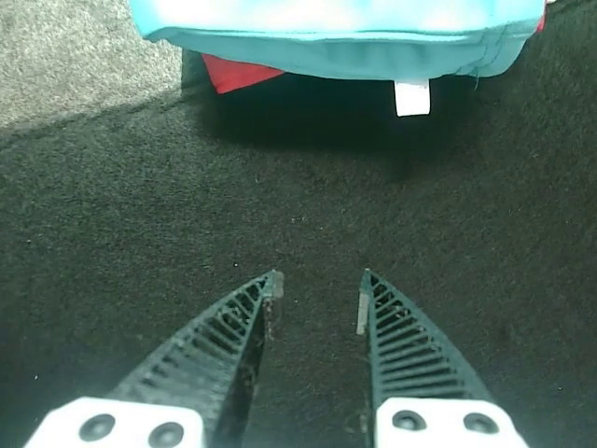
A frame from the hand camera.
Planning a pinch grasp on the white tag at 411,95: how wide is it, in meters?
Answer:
0.015 m
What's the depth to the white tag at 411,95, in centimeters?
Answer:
18.1 cm
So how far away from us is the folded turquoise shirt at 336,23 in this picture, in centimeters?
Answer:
15.7 cm
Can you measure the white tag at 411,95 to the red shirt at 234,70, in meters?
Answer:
0.076 m
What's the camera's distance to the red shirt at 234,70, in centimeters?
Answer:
17.8 cm
